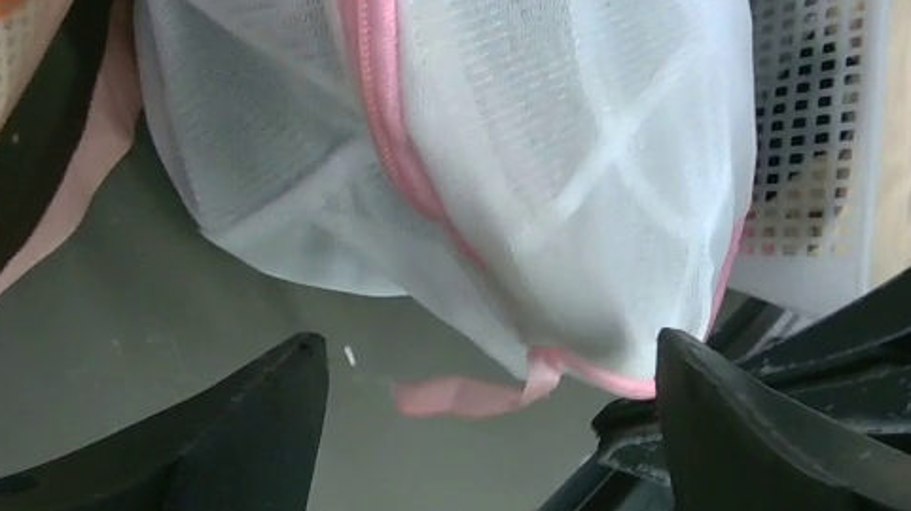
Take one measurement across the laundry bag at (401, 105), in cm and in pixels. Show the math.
Actual span ≈ 14.7 cm
Edges: (146, 105), (752, 105)
Apparent span = 752 - 146 = 606 px
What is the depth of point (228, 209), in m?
0.179
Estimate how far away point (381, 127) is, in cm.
11.6
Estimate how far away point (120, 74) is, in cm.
18.7
